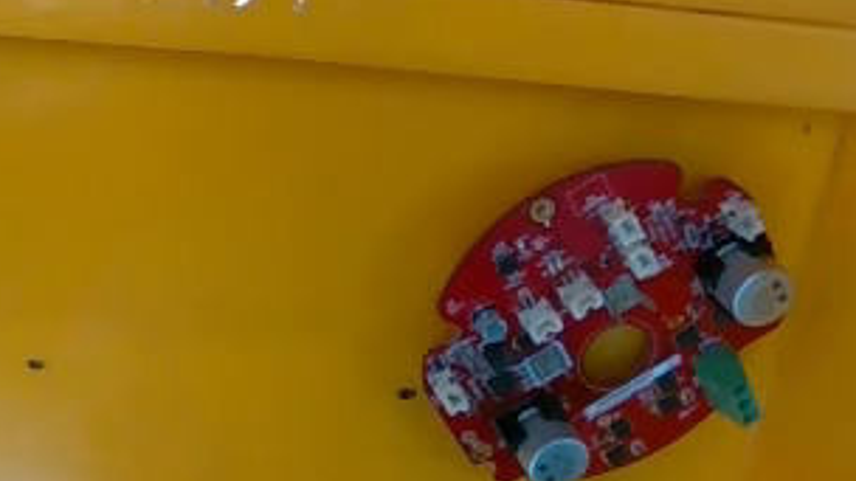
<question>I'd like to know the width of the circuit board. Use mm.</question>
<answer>87 mm</answer>
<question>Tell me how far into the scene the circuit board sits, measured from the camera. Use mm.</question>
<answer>265 mm</answer>
